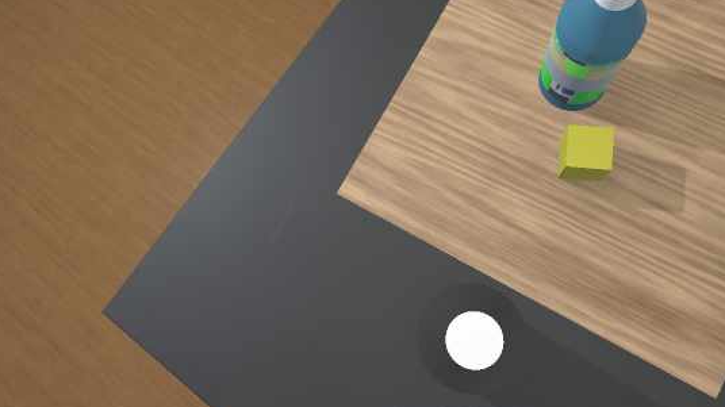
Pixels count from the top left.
dist the bottle at [593, 39] to the cube at [586, 153], in centimetres? Answer: 9.6 cm.
How far back from the lens is the bottle at [593, 39], in centimetres? Answer: 37.0 cm.
what depth is the cube at [586, 153] at
In centimetres, please. Answer: 42.7 cm.
How far away from the viewer does the point at [639, 43] sit, in centimetres? Answer: 47.7 cm.
Compare the depth of the point at [261, 188] and the point at [464, 356]; which is closer to the camera? Answer: The point at [464, 356].
Find the distance between the point at [287, 181] and the camera. In centimetres, please. Answer: 50.5 cm.
More than 25 cm between the camera and the point at [396, 154]? Answer: Yes.
Straight-line distance, the point at [639, 43] to the point at [340, 371], in centimetres? Answer: 40.0 cm.
